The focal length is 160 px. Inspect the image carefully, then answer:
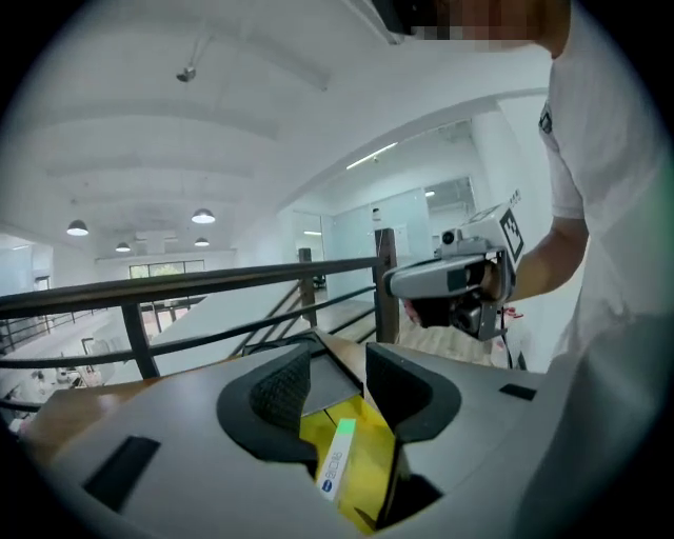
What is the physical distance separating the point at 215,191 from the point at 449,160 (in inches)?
279.49

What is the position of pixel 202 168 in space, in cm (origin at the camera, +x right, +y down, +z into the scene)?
(-385.6, -290.3, 332.2)

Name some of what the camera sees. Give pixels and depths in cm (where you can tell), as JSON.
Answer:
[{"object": "bandage box", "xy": [335, 458]}, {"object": "yellow box", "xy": [372, 473]}, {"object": "black railing", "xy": [211, 284], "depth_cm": 42.8}]

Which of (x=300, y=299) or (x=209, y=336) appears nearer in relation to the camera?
(x=209, y=336)

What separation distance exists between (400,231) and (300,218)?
3110mm

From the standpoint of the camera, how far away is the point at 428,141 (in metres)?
2.98

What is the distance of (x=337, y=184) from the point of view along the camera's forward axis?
16.490 ft

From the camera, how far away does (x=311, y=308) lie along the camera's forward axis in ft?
2.53

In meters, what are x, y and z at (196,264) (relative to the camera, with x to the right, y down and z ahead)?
(-6.863, -0.234, 6.329)

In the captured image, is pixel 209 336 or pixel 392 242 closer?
pixel 209 336

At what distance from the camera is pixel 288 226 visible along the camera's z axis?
4.60 metres

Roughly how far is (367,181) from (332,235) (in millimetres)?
2157

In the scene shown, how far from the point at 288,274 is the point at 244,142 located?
4.46 metres

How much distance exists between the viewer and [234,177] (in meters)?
4.17

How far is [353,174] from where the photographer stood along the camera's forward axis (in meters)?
4.56

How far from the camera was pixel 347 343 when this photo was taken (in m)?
0.51

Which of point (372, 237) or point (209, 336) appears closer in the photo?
point (209, 336)

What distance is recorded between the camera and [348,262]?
93.5 centimetres
